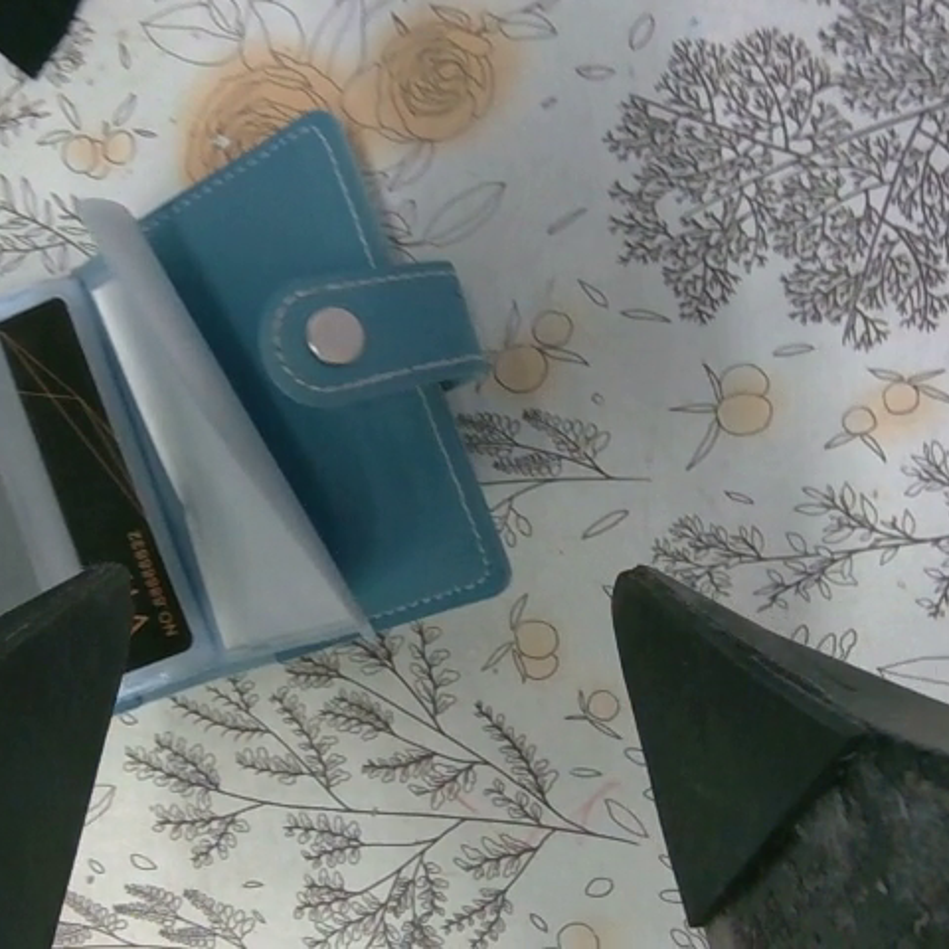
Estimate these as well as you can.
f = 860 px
How far is the card holder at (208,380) from where the picture was taken? 15.8 cm.
Is the card holder leftwards compared to the claw? True or false? True.
